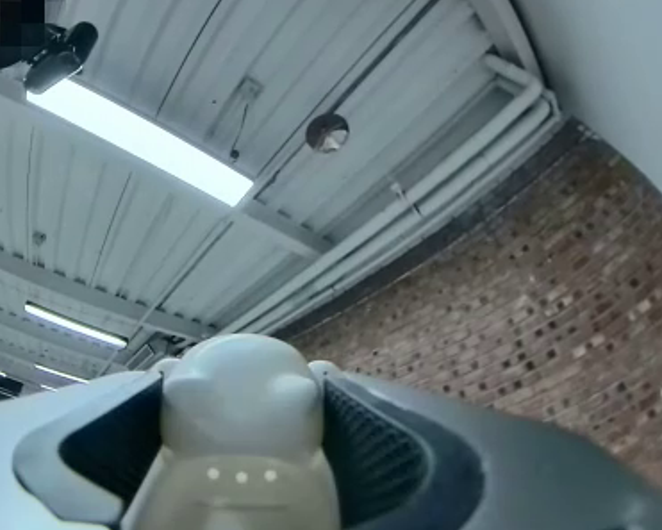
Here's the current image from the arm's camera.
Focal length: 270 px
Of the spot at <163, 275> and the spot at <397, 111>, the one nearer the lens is the spot at <397, 111>.
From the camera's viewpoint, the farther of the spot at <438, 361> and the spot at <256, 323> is the spot at <256, 323>.
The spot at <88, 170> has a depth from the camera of 1.2 m.
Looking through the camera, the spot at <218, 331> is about 3.0 m away.
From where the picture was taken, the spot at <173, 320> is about 2.6 m away.
